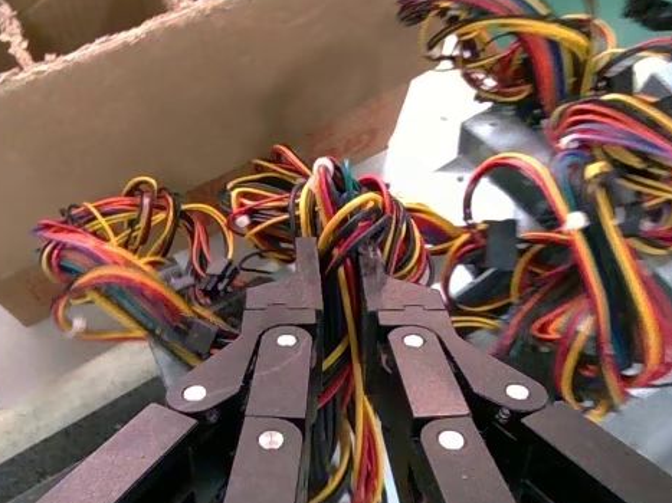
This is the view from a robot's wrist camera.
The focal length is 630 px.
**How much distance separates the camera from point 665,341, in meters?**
It's roughly 0.233 m from the lens.

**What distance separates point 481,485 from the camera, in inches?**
Somewhere near 3.2 in.

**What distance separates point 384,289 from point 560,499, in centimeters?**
It comes to 5.8 cm.

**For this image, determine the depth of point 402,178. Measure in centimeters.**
Roughly 61.7 cm.

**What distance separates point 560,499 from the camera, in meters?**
Estimated at 0.092 m.

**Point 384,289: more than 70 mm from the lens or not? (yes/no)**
Yes.

